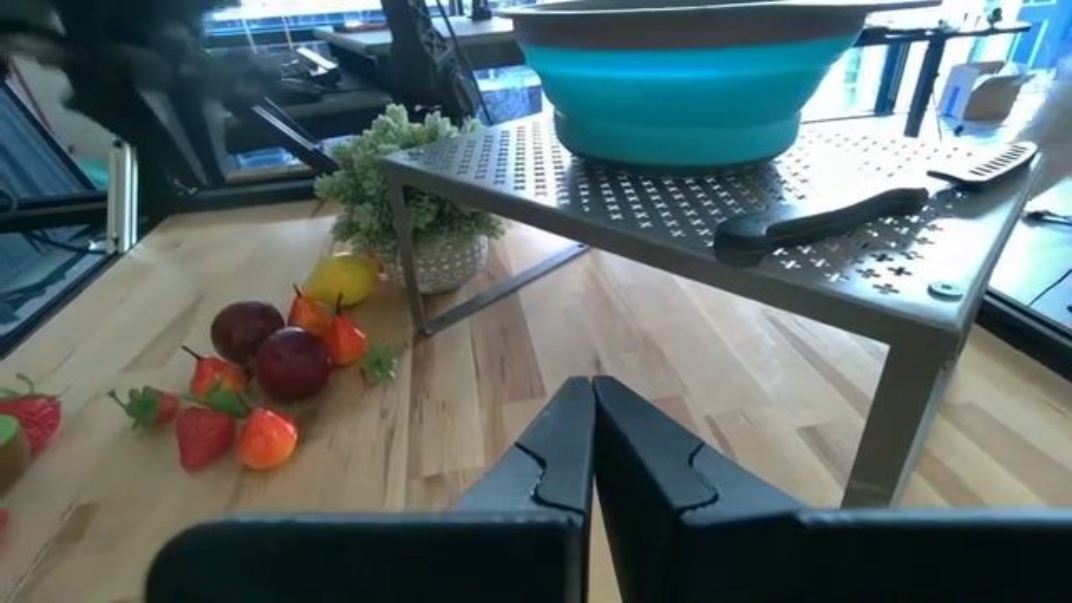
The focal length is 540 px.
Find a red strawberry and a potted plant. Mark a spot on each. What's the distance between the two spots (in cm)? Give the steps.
Red strawberry: pixel (206, 427), depth ≈ 30.6 cm
Potted plant: pixel (456, 228), depth ≈ 41.4 cm
Difference across the image ≈ 17.9 cm
Depth difference = 41.4 - 30.6 = 10.8 cm
Total distance = √(difference across the image² + depth difference²) = √(17.9² + 10.8²) = 20.9 cm
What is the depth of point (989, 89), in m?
3.533
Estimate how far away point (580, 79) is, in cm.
25.6
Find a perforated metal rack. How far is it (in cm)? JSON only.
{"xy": [888, 282], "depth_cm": 18.3}
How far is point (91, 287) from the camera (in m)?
0.516
